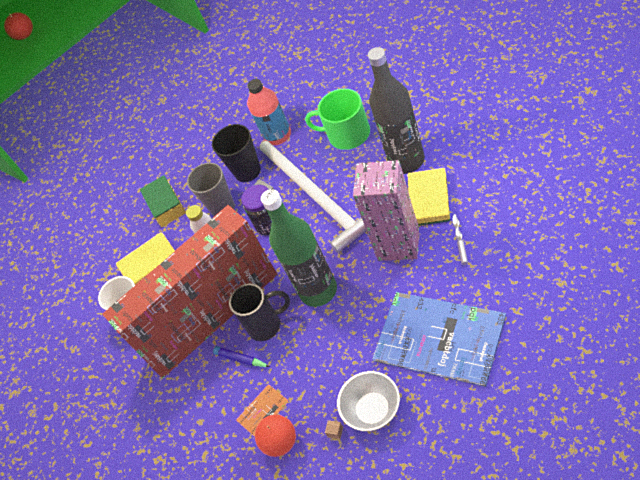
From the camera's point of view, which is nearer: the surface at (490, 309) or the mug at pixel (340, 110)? The surface at (490, 309)
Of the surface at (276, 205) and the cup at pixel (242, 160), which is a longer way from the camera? The cup at pixel (242, 160)
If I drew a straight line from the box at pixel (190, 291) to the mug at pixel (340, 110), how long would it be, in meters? 0.55 m
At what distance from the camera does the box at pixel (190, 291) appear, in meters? 1.54 m
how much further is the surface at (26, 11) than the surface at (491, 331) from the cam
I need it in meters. 0.89 m
